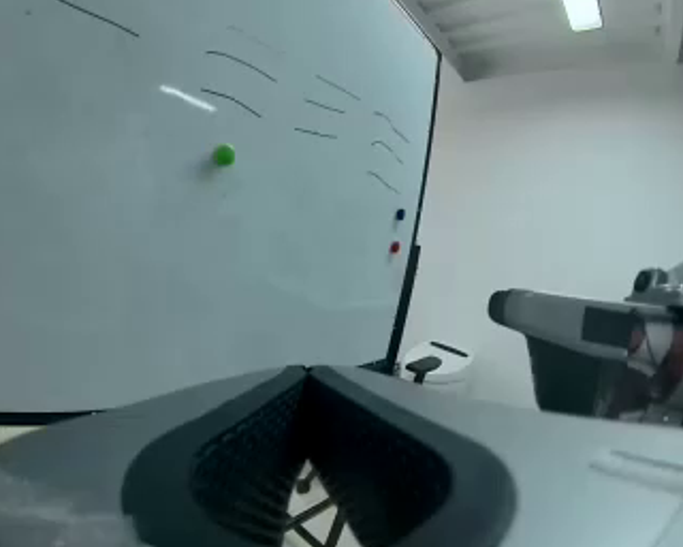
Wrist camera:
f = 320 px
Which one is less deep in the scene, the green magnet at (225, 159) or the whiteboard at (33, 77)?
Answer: the whiteboard
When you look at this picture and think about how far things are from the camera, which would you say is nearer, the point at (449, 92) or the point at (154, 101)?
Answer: the point at (154, 101)
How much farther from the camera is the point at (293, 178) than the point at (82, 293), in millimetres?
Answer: 203 mm
